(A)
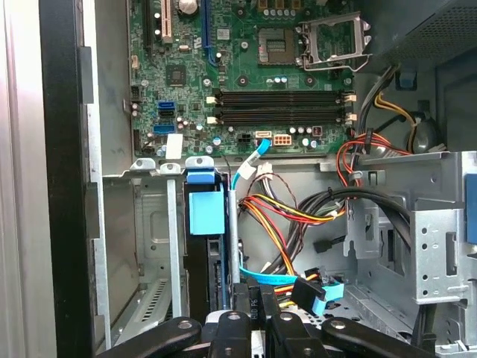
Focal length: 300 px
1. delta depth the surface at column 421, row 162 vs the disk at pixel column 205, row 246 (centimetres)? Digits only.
3.9
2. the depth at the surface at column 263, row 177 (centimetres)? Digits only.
32.0
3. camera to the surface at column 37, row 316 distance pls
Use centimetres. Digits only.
32.8
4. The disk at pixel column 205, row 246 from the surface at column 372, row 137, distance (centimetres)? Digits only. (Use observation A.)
20.7
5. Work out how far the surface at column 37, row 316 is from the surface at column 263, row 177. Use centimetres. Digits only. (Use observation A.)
29.7
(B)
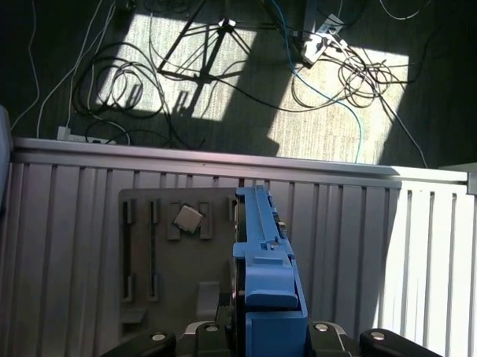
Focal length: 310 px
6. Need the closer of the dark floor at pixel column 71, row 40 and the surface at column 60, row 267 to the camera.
surface at column 60, row 267
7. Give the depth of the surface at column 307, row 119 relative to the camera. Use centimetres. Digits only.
135.5
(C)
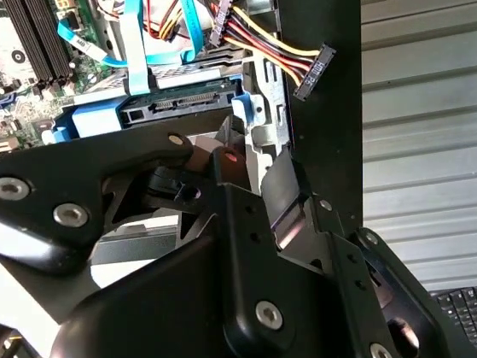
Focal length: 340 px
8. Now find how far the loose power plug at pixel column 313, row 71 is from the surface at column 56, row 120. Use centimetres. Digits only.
14.6
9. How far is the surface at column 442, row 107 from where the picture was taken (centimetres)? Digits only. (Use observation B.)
139.3
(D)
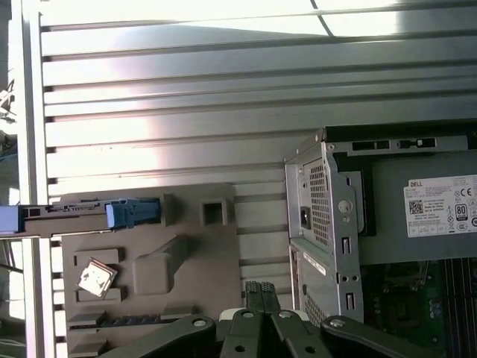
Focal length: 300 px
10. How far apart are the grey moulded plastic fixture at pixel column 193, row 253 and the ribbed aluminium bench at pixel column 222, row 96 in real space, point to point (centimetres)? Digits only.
20.3
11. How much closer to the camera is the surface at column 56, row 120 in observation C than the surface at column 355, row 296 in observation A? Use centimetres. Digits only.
8.8
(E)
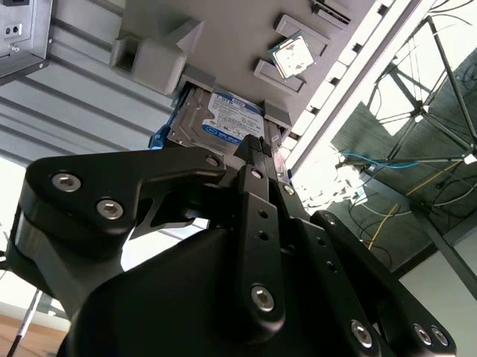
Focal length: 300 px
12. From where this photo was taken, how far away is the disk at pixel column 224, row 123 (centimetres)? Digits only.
26.2
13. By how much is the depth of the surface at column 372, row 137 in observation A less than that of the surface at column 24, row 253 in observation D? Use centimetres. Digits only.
7.4
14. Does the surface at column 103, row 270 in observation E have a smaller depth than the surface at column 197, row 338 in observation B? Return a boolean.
true
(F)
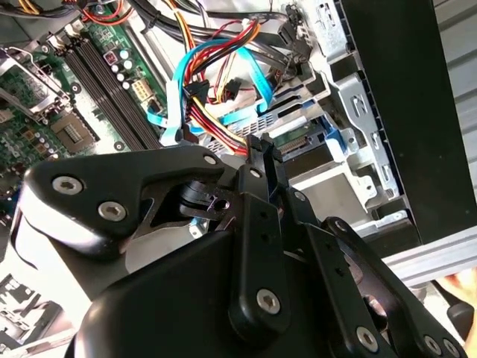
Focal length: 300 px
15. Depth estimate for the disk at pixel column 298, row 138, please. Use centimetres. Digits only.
18.6
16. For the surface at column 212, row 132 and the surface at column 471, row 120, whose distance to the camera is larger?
surface at column 471, row 120
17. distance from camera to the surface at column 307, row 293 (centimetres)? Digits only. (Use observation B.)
48.2
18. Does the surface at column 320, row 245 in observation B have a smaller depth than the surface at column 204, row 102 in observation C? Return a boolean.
false
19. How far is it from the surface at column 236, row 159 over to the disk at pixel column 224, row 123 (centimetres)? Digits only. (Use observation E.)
12.8
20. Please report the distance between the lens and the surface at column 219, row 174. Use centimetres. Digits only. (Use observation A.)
18.5
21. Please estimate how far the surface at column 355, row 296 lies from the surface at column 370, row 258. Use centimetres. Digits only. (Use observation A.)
5.1
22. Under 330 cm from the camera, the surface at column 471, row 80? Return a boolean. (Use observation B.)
true
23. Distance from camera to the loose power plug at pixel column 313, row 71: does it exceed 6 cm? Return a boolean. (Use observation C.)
true
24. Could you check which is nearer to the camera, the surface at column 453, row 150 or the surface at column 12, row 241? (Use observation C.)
surface at column 12, row 241
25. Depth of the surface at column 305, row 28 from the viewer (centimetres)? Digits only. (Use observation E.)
29.0
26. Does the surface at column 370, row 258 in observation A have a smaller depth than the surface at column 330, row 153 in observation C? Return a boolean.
false
